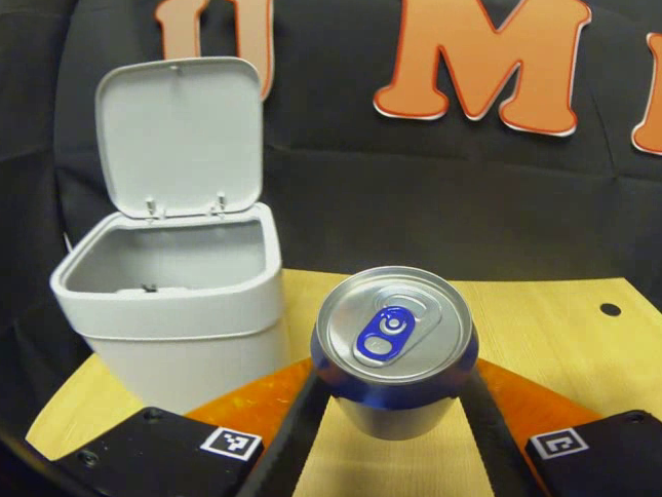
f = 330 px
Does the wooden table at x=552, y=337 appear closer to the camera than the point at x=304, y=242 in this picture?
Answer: yes
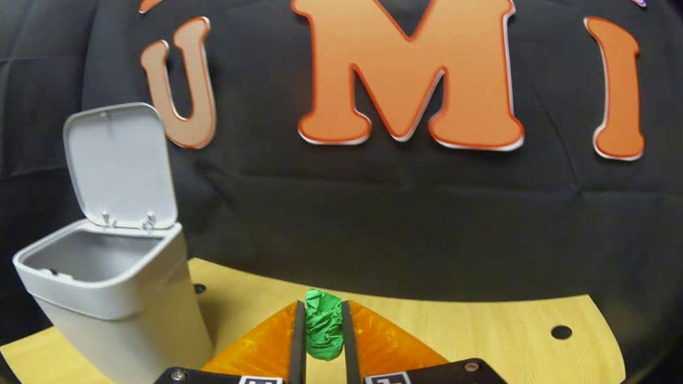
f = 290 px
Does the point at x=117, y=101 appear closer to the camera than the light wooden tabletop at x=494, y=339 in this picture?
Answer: no
